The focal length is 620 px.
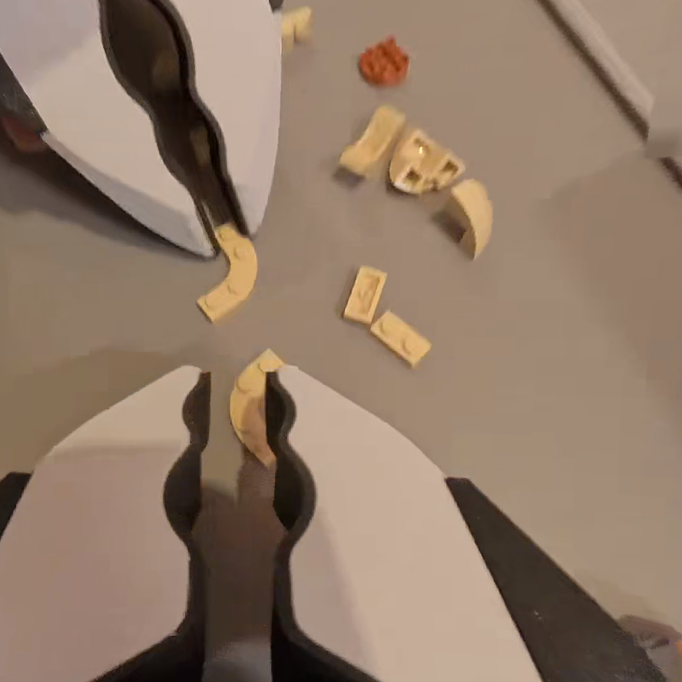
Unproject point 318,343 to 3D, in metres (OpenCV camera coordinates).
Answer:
(-0.009, 0.002, 0.181)

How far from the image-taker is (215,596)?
0.490 ft

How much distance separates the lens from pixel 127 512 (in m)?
0.081

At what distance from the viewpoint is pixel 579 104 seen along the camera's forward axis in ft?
0.735

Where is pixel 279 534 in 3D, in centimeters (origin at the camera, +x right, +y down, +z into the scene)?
(-1.8, 5.1, 15.8)

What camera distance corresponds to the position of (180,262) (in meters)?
0.187

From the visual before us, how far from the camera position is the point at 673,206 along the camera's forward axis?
0.211 metres

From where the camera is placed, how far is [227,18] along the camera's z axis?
0.155 meters

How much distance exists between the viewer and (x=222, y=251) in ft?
0.623

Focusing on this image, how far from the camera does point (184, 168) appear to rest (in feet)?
0.658

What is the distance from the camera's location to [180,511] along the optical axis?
3.80 inches
